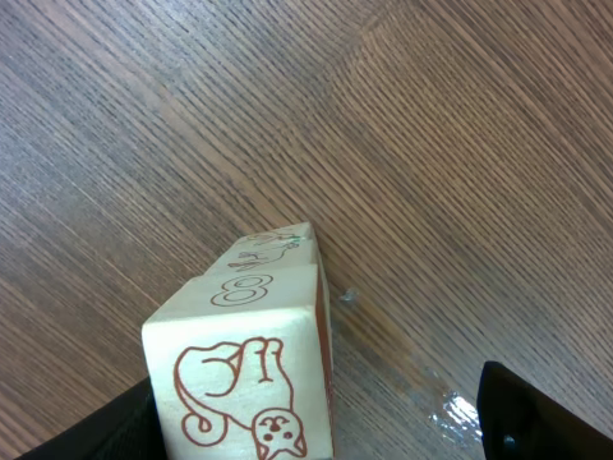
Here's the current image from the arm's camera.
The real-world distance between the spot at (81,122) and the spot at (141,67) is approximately 3.0 cm.
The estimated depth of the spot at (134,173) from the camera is 15.9 cm.
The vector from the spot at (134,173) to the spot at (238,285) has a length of 9.0 cm.
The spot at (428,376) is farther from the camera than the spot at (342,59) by 2.2 cm.
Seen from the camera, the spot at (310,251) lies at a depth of 11.5 cm.
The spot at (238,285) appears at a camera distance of 9.1 cm.
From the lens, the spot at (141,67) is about 15.2 cm away.
